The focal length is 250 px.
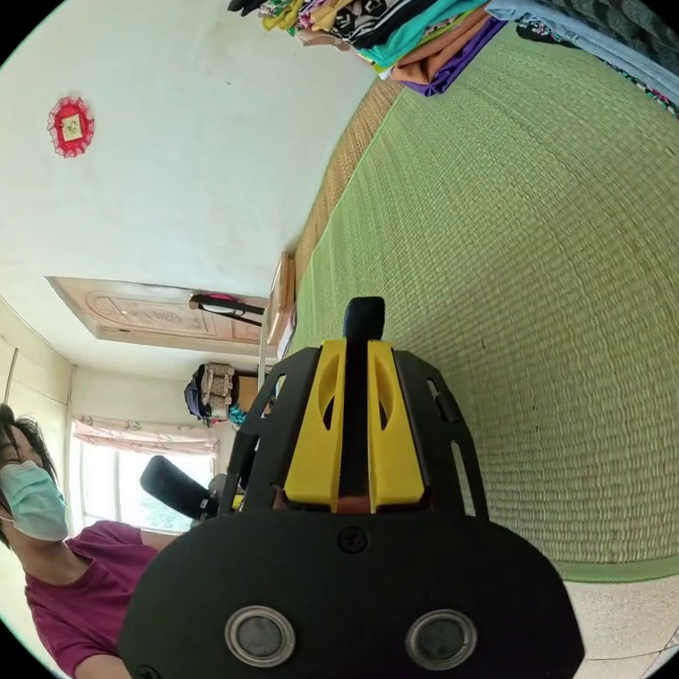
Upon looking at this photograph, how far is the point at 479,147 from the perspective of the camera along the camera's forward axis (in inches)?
9.59

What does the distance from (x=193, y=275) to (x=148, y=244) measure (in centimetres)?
39.4

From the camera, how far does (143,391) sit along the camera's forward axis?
3.343 metres

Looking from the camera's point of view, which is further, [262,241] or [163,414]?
[163,414]

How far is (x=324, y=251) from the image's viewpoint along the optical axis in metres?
0.874

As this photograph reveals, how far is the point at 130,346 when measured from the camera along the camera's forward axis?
254.8 cm

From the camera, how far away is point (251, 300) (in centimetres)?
192.3

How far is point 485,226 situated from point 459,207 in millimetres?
59

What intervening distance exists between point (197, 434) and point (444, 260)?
4.148m

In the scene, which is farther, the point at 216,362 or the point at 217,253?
the point at 216,362

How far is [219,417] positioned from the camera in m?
3.024

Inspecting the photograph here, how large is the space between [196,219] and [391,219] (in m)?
1.201

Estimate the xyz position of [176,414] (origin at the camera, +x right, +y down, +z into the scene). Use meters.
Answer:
(-2.586, 1.147, 3.440)

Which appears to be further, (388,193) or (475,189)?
(388,193)

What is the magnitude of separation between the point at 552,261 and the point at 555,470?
0.181 meters

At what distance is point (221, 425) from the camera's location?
3605 millimetres

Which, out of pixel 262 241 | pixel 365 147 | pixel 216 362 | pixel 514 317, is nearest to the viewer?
pixel 514 317

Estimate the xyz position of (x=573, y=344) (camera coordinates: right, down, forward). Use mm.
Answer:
(186, 2, 147)

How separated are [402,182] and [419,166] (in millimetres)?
55

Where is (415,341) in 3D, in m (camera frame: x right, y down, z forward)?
(0.108, 0.003, 0.350)

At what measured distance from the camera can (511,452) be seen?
185 mm

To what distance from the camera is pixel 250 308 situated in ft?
6.256

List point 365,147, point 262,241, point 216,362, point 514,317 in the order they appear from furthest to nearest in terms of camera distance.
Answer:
1. point 216,362
2. point 262,241
3. point 365,147
4. point 514,317
